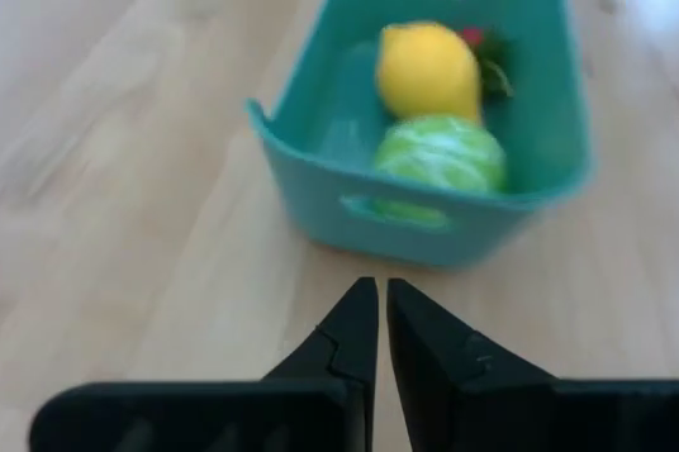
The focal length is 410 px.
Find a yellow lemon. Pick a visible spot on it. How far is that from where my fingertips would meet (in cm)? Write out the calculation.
Where the fingertips would meet: pixel (385, 299), depth ≈ 11.0 cm
Yellow lemon: pixel (427, 71), depth ≈ 17.0 cm
Ahead = object depth - fingertip depth = 17.0 - 11.0 = 6.0 cm
Right of the fingertips ≈ 2.3 cm
Down from the fingertips ≈ -8.4 cm
Distance = √(ahead² + right² + down²) = √(6.0² + 2.3² + (-8.4)²) = 10.6 cm
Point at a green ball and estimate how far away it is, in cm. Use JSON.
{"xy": [441, 152], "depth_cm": 13.8}
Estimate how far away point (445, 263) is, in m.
0.154
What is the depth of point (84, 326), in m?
0.139
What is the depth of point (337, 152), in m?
0.190
